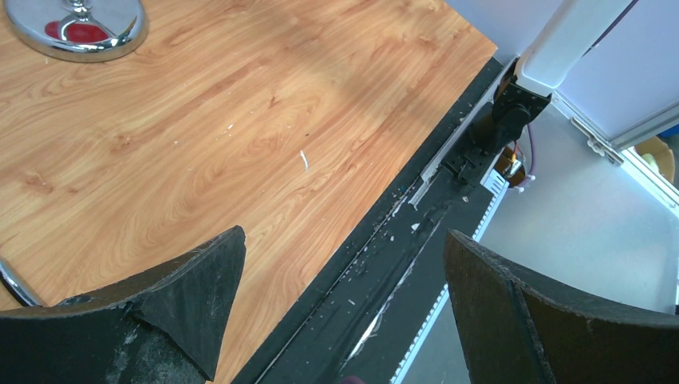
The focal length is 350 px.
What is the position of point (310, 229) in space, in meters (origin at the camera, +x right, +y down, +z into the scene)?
(-0.045, 0.043, 0.437)

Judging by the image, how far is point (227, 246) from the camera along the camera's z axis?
12.6 centimetres

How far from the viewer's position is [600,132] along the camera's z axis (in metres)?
0.749

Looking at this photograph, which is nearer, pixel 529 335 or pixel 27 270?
pixel 529 335

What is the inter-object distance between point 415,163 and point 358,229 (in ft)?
0.509

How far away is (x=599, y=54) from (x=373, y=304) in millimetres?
673

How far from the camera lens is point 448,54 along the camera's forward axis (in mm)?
684

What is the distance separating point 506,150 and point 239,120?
46.0cm

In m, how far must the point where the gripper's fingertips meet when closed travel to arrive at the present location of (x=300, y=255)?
0.280

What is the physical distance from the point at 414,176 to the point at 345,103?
15.6cm

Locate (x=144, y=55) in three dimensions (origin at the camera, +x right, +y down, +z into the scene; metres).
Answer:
(-0.266, -0.185, 0.453)

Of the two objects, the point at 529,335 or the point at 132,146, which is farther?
the point at 132,146

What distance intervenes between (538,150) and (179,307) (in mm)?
716

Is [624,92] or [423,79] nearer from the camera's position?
[423,79]

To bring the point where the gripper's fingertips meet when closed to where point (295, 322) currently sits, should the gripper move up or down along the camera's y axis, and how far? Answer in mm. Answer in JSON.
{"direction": "down", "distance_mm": 126}

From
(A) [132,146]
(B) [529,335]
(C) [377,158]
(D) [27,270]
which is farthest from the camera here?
(C) [377,158]

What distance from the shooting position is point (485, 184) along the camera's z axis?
574 mm

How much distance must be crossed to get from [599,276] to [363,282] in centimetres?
43.6

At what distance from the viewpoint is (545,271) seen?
0.544 metres

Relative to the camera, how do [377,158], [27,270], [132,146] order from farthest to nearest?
[377,158] > [132,146] > [27,270]

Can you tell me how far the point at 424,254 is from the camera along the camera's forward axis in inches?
18.82

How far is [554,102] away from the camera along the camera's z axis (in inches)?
29.37

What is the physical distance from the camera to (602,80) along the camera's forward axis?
0.701 m

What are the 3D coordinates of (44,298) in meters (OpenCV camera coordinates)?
(-0.280, 0.096, 0.318)

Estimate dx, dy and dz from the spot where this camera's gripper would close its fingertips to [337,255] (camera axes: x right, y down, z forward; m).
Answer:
(-0.009, 0.059, 0.288)

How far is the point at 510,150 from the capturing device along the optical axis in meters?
0.615

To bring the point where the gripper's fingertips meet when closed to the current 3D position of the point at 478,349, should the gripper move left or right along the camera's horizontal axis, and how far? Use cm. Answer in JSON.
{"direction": "right", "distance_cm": 4.3}
